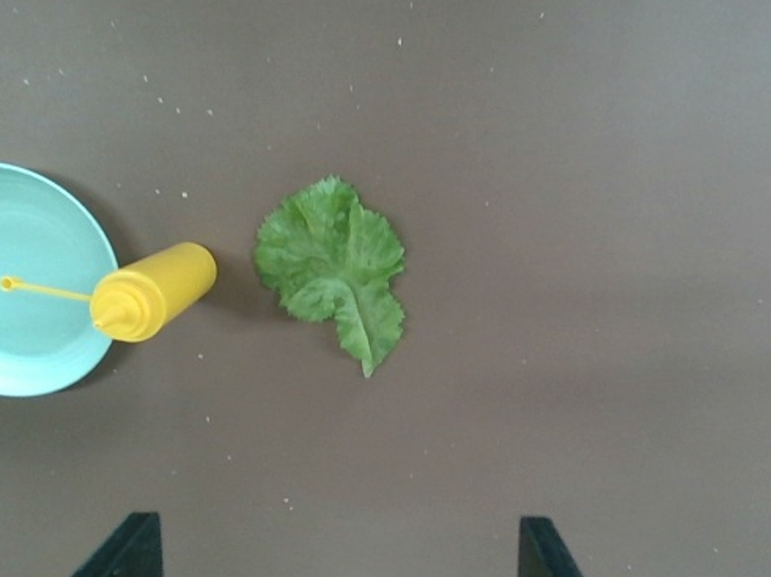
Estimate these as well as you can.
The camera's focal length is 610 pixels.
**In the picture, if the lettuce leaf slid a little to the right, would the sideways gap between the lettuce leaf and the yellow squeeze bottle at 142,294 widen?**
Yes

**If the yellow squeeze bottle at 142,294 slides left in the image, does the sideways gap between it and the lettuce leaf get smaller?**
No

